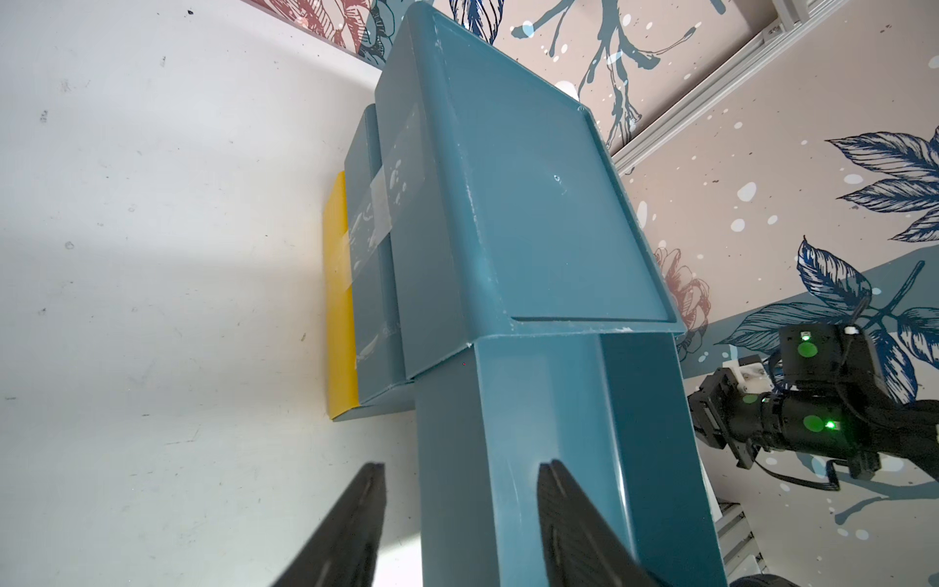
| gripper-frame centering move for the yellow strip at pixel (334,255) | left by 4.8 inches, then down by 1.0 inches |
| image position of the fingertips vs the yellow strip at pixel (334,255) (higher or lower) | lower |
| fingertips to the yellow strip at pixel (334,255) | 10.1 inches |
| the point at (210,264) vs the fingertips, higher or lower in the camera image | higher |
